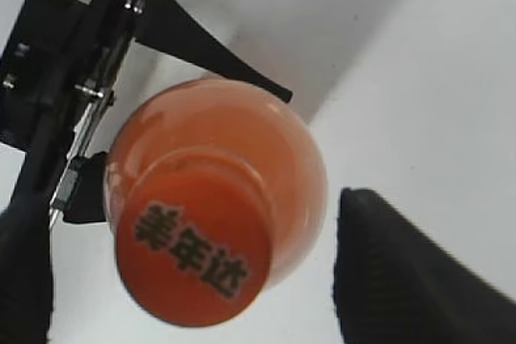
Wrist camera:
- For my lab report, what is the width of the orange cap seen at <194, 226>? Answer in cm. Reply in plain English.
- roughly 2.7 centimeters
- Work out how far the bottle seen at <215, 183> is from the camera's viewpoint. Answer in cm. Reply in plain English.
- Approximately 11.0 centimeters.
